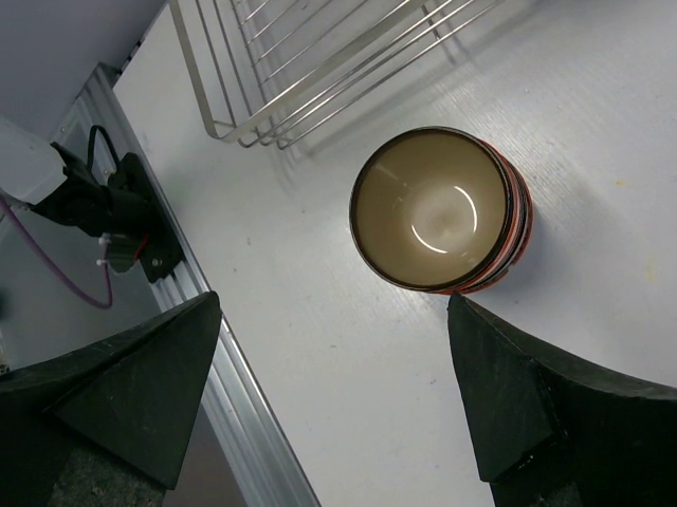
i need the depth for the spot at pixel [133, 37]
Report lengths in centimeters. 67.4 cm
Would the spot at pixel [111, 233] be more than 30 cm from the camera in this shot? yes
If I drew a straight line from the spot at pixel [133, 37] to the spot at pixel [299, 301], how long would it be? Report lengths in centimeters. 54.8 cm
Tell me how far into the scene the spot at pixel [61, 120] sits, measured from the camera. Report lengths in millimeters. 723 mm
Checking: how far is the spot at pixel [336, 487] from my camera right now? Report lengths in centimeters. 41.9 cm
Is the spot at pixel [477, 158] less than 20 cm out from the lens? no
